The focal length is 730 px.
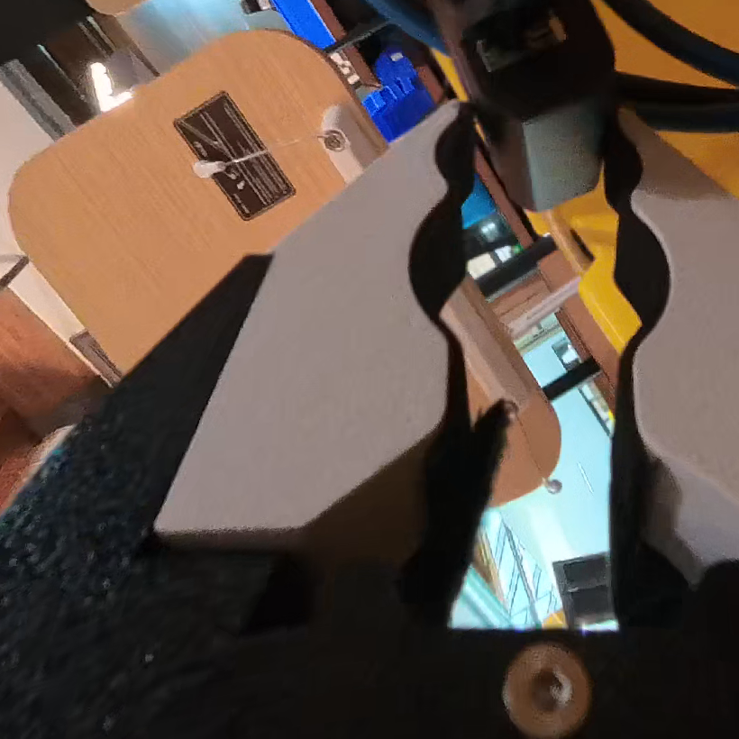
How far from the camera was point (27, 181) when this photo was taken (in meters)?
0.479

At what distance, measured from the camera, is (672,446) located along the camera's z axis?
69 millimetres

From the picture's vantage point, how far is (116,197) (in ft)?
1.536

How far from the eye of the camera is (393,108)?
1.692 metres

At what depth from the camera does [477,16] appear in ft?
0.318

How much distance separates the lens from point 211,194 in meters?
0.449

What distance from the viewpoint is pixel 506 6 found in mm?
94

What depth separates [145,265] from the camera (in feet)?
1.602

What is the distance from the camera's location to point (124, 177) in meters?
0.460

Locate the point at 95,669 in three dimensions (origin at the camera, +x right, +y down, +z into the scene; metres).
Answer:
(-0.018, 0.020, 0.067)

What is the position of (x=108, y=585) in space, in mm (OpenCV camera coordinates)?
(-19, 15, 72)
